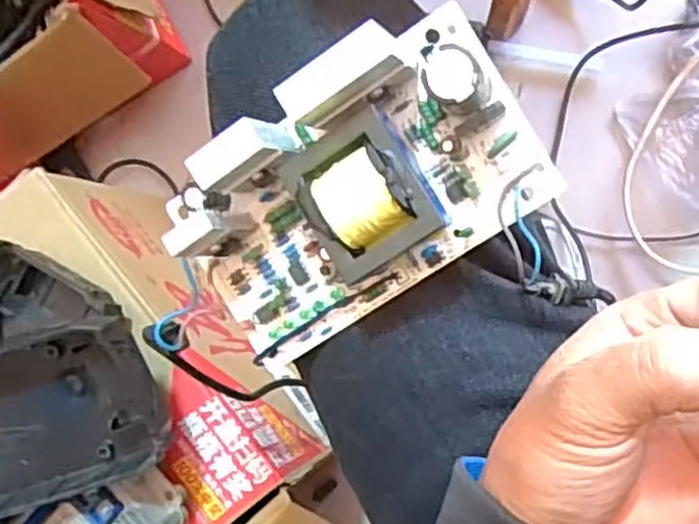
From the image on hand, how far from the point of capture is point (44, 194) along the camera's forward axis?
2.013ft

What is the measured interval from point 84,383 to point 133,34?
0.42 meters

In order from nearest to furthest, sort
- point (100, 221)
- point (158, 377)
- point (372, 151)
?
point (372, 151) → point (158, 377) → point (100, 221)

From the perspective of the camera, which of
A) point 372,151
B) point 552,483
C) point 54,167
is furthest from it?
point 54,167

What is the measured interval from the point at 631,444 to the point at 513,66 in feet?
2.08

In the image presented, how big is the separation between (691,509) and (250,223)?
0.22 metres

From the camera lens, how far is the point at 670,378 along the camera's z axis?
0.632ft

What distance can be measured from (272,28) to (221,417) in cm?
32.8

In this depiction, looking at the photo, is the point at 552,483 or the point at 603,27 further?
the point at 603,27

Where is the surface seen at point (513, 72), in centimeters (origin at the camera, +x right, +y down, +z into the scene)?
(17.4, -19.8, 78.6)

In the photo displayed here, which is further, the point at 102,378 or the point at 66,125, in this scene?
the point at 66,125

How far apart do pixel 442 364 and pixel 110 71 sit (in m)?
0.57

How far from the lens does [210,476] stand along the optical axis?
22.65 inches

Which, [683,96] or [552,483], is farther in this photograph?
[683,96]

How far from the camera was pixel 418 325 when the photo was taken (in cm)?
33.1

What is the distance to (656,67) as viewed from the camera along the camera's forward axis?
0.72 m

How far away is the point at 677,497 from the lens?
0.24 m

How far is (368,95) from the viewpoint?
0.996 ft

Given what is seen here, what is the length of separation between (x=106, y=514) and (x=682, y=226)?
0.58m

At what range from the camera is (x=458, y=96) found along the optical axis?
279 millimetres

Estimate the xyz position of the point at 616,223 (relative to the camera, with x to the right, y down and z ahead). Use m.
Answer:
(0.281, -0.041, 0.758)

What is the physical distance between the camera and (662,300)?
0.24 meters

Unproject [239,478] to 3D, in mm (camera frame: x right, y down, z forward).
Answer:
(-81, 165, 573)
